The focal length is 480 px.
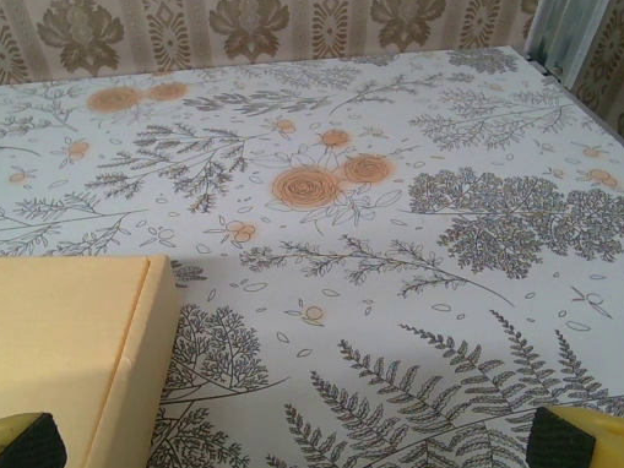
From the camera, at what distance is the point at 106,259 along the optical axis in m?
0.184

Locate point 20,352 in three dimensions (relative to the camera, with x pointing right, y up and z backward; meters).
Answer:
(-0.096, -0.039, -0.152)

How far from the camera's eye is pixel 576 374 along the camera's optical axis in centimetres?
19.9

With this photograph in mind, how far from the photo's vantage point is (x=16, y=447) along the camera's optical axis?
0.248 feet

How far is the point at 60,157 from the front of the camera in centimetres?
30.6

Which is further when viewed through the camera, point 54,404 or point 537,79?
point 537,79

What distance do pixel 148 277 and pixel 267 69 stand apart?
270 millimetres

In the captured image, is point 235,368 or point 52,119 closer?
point 235,368

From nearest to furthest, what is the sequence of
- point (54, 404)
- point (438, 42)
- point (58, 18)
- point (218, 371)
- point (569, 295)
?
point (54, 404), point (218, 371), point (569, 295), point (58, 18), point (438, 42)

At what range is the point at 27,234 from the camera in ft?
0.831

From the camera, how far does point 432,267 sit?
0.241 metres

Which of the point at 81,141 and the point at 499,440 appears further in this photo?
the point at 81,141

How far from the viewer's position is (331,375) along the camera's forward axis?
0.196m

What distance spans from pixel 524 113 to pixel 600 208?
0.346 ft

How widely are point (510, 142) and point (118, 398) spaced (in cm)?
28.7

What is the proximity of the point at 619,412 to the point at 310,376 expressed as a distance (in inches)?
4.76

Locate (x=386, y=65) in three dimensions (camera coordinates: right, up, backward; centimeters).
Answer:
(6.2, 14.1, -40.8)

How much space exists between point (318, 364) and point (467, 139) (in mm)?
201

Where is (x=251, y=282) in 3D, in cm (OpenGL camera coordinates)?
(-2.9, -2.4, -23.2)

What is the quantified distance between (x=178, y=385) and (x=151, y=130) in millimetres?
202

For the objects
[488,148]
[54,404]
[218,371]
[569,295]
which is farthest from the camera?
[488,148]

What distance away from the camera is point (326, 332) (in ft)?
0.693

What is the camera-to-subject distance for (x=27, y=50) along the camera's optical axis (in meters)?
0.399
